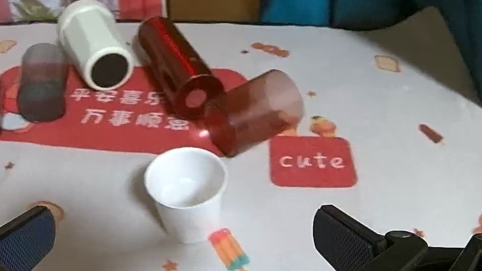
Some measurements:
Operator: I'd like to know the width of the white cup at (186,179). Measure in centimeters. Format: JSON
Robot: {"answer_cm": 6.4}
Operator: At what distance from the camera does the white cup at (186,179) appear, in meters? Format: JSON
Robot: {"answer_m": 0.355}
